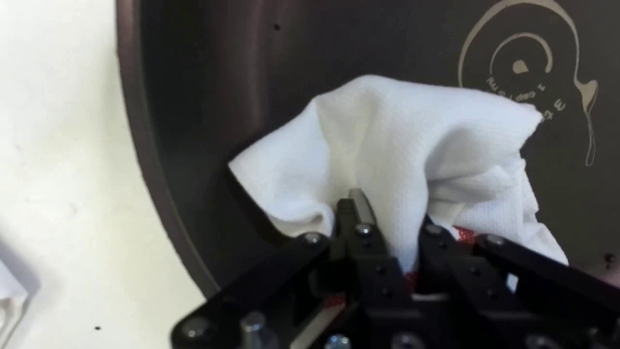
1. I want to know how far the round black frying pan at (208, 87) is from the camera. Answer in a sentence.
The range from the camera to the round black frying pan at (208, 87) is 13 cm.
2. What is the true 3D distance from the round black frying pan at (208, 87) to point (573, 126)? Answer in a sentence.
The round black frying pan at (208, 87) and point (573, 126) sit about 17 cm from each other.
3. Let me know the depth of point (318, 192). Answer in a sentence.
The depth of point (318, 192) is 16 cm.
